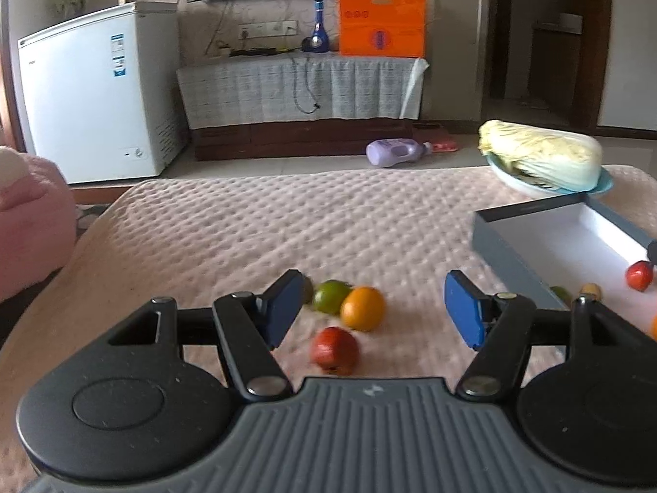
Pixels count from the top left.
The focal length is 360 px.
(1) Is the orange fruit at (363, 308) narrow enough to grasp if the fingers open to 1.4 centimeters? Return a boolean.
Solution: False
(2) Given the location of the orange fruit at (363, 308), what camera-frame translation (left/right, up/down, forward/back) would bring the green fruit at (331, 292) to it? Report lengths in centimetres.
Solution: right: 2.7 / down: 0.7 / back: 1.7
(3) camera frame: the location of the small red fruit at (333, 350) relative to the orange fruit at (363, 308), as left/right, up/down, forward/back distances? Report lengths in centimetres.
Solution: left: 1.9 / down: 1.7 / back: 4.1
